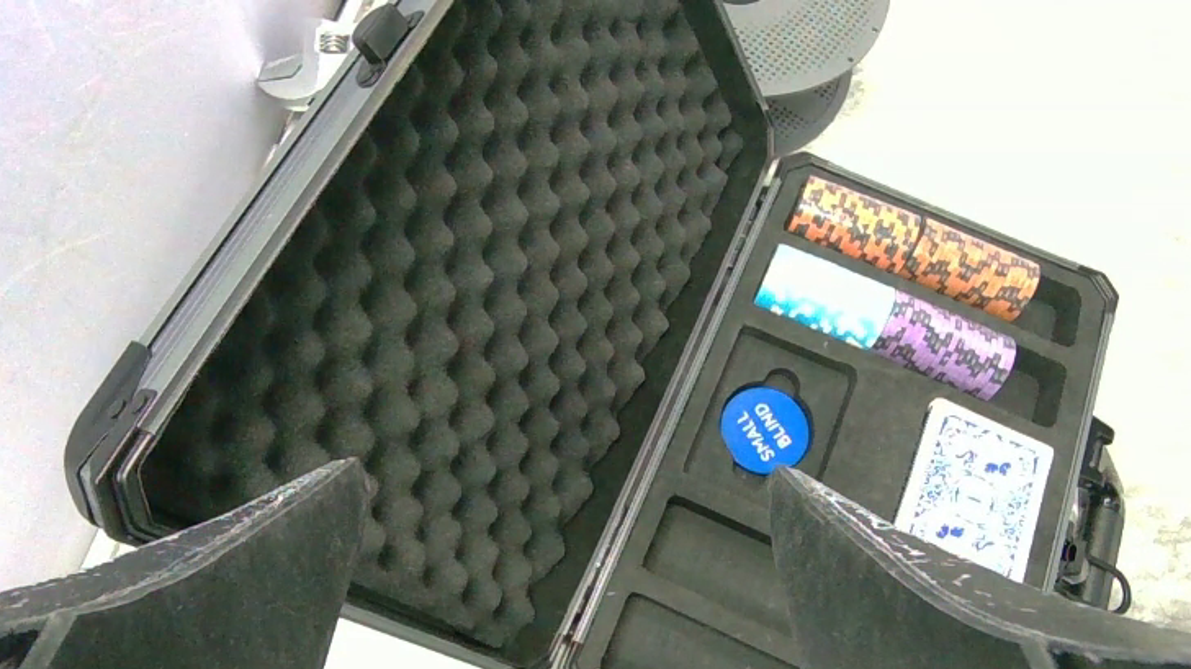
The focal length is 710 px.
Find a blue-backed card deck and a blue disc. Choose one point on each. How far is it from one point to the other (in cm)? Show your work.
Blue-backed card deck: pixel (979, 478), depth ≈ 35.6 cm
Blue disc: pixel (766, 432), depth ≈ 38.4 cm
Difference across the image ≈ 10.4 cm
Depth difference = 38.4 - 35.6 = 2.8 cm
Distance = sqrt(difference across the image^2 + depth difference^2) = sqrt(10.4^2 + 2.8^2) = 10.8 cm
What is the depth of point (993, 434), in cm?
36.3
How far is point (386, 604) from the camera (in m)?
0.274
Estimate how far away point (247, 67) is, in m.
0.463
